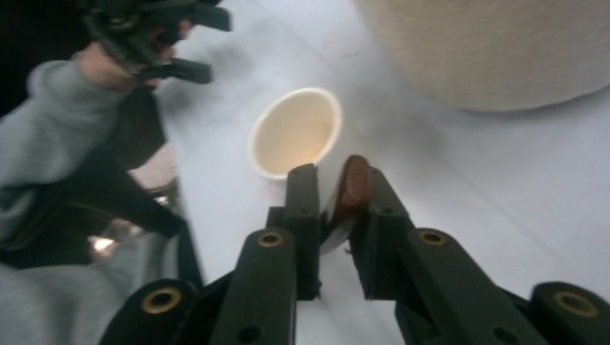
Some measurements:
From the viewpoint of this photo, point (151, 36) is 34.0 cm away.
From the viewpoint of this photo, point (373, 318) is 18.3 cm away.
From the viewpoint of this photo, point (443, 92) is 18.2 cm away.
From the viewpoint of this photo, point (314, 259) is 7.8 cm away.
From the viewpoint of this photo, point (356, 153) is 18.7 cm away.
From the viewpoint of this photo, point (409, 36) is 15.2 cm away.
